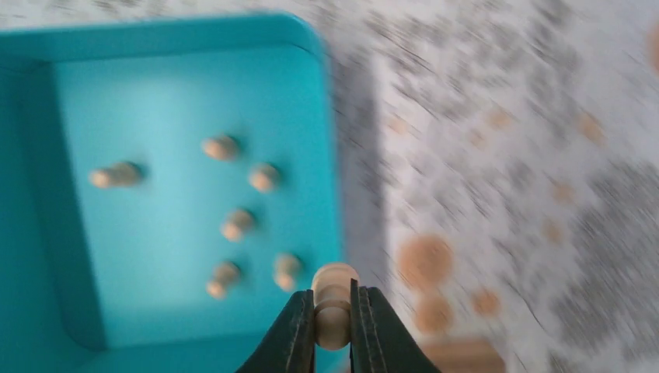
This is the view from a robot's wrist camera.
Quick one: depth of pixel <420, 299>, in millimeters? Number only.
232
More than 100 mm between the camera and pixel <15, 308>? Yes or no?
Yes.
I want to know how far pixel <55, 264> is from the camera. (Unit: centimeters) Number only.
21.2
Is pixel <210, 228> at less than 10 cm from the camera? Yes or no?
No.
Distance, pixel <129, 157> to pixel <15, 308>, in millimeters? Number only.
103
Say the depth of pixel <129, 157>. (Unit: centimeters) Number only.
20.6
